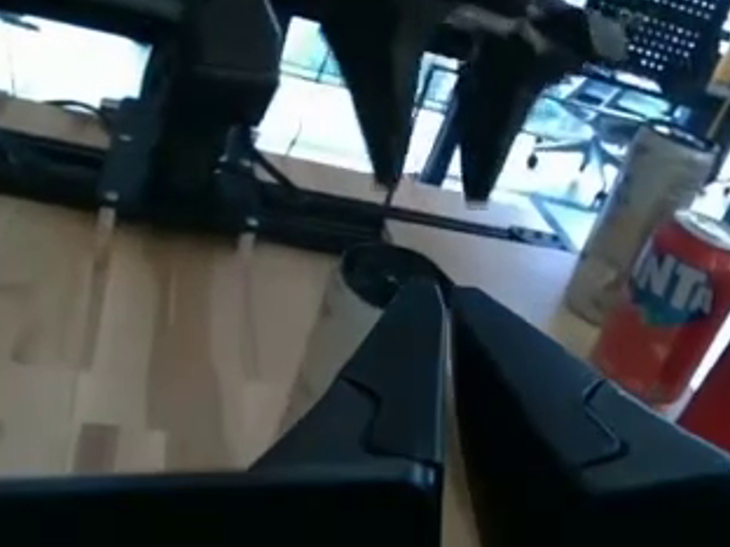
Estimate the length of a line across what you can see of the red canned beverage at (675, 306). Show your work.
True size ≈ 6.2 cm
Endpoints: (628, 278), (716, 330)
Apparent size = sqrt((716 - 628)^2 + (330 - 278)^2) = 102 px
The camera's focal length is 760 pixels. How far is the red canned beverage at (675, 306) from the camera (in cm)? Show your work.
Distance = focal length * true size / apparent size = 760 * 6.2 / 102 = 46.2 cm
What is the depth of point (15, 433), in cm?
37.8
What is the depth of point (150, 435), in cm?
40.5
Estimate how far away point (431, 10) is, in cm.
28.9
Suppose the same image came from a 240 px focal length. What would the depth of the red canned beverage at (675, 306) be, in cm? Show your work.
Distance = focal length * true size / apparent size = 240 * 6.2 / 102 = 14.6 cm
